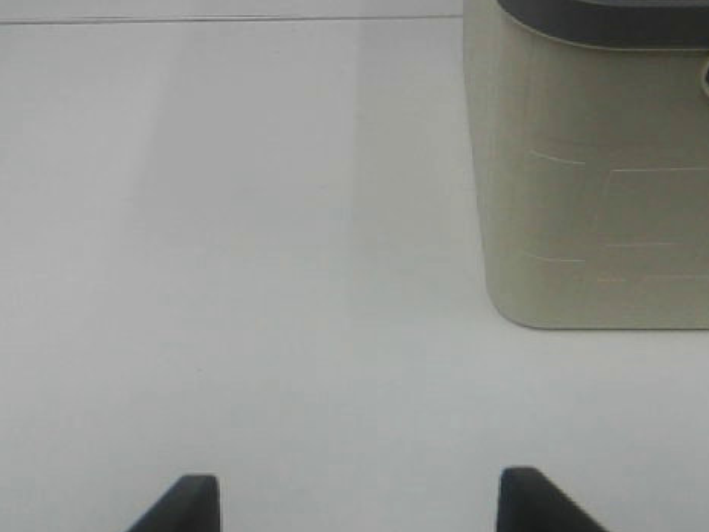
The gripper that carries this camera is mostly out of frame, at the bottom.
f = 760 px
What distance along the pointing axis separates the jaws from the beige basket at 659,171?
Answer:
10.0 inches
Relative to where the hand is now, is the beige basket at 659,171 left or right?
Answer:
right
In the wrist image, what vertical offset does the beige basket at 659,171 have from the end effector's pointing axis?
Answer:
0.5 inches up
